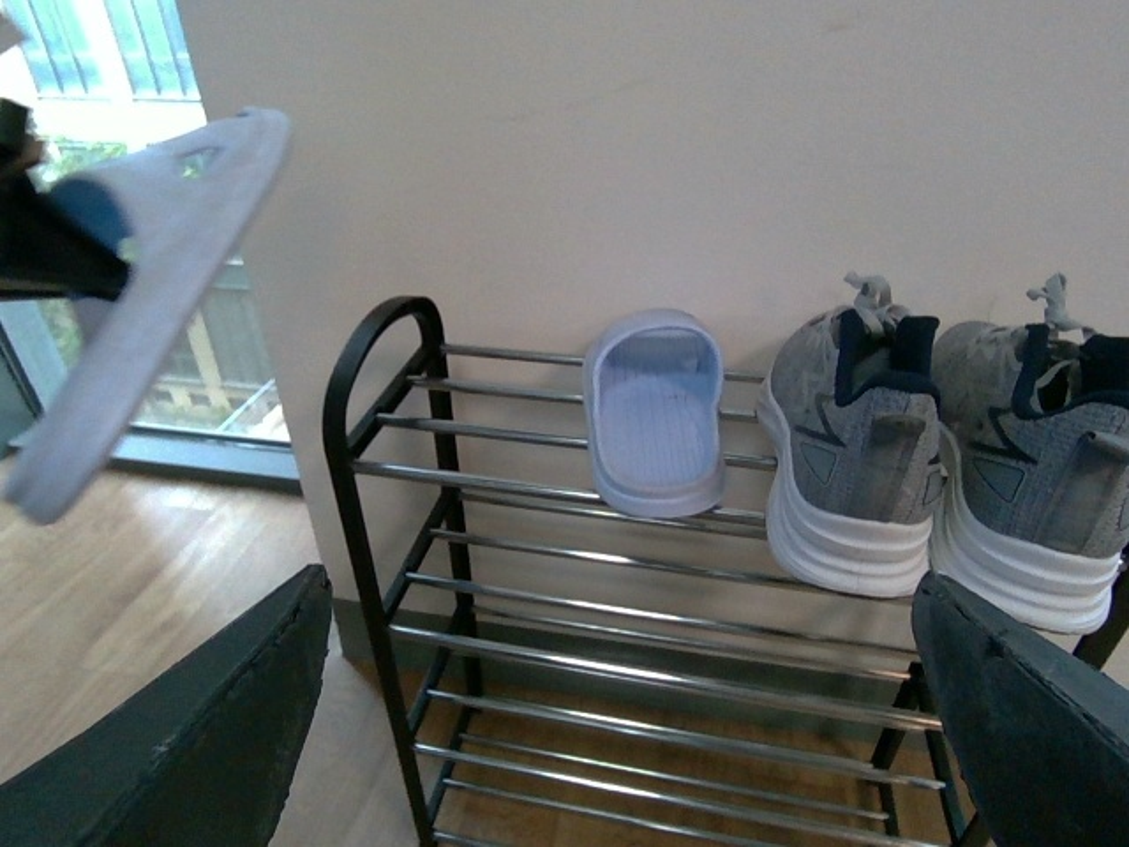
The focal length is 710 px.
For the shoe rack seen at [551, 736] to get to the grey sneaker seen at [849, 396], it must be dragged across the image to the right.
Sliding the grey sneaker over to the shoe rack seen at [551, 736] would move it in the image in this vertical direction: down.
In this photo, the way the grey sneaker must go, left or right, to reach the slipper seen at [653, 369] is left.
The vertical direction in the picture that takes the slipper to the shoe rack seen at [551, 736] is down.
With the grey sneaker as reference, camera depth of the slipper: farther.
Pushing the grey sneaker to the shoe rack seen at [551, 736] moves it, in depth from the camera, farther
